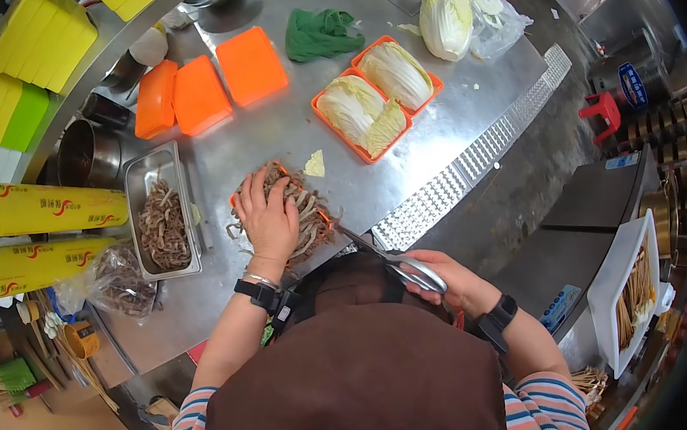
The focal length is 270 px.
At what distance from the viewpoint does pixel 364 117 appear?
0.441m

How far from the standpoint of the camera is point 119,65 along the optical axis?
0.398m

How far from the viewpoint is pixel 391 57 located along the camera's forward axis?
43.2 centimetres

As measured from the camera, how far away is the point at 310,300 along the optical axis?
412mm

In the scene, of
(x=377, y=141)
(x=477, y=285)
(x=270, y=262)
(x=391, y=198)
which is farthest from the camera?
(x=391, y=198)

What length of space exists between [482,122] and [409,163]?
0.685 feet

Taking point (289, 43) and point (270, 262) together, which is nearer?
point (270, 262)

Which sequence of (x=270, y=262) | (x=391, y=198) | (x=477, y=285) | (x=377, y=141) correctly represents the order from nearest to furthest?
(x=477, y=285), (x=270, y=262), (x=377, y=141), (x=391, y=198)

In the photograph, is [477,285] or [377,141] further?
[377,141]

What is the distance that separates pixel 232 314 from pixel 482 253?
136.7 centimetres

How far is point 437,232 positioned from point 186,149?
1190 millimetres

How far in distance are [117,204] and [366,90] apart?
586 mm

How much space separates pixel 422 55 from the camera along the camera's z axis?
50.3cm

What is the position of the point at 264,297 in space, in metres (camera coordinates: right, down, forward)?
(-0.117, 0.127, 0.378)

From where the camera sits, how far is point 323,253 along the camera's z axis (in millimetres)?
498

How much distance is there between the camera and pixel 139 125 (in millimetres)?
432

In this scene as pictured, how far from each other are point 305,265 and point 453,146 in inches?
15.42

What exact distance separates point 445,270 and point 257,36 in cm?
53.4

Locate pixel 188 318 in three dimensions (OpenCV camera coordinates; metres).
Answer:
(-0.336, 0.240, 0.487)

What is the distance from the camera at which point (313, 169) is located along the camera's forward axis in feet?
1.608

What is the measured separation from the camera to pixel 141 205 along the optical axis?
45.4cm

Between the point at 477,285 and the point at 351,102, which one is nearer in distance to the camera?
the point at 477,285

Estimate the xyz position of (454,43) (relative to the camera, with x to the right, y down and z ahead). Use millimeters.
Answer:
(235, -333, 417)
